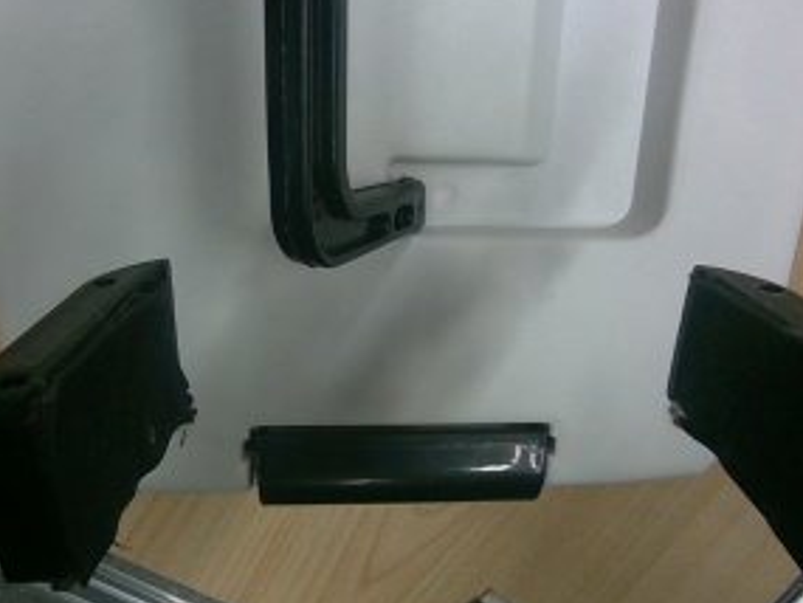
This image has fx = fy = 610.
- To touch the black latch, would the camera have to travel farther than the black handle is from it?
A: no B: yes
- B
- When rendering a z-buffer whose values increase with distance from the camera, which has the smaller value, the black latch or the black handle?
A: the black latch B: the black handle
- B
